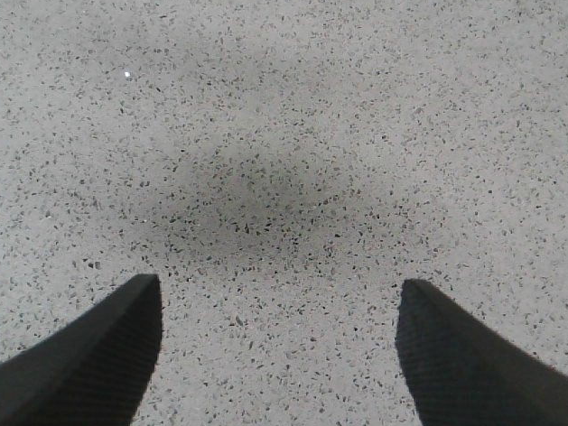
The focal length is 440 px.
(1) Of the two, pixel [143, 406] and pixel [301, 13], which one is farther back?
Solution: Pixel [301, 13] is the more distant one.
(2) depth from camera for pixel [503, 80]
Solution: About 28.7 centimeters from the camera.
(3) From the camera, how far is pixel [362, 325]?
Solution: The depth is 24.2 centimeters.
(4) If I'm looking through this camera, how far away is pixel [516, 153]?
Solution: It's 27.4 centimeters away.
(5) If I'm looking through this camera, how far away is pixel [219, 220]?
Solution: Approximately 25.3 centimeters.
(6) Give the depth of pixel [169, 94] relative to the camera.
Solution: Pixel [169, 94] sits about 27.1 centimeters away.
